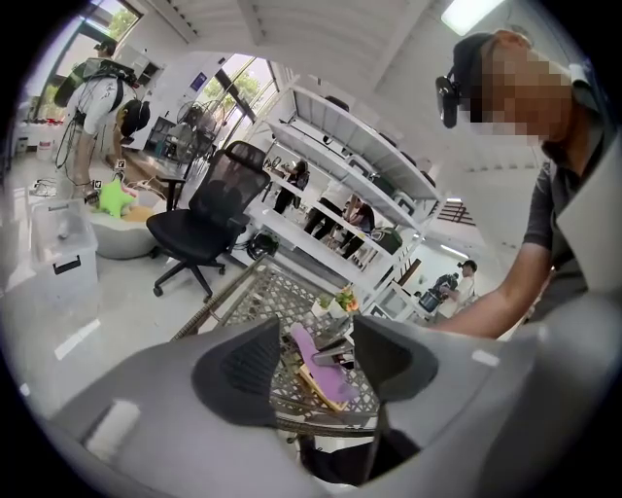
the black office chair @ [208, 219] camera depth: 101.0cm
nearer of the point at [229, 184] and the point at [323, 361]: the point at [323, 361]
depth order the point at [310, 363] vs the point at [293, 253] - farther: the point at [293, 253]
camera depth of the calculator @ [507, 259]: calculator not found
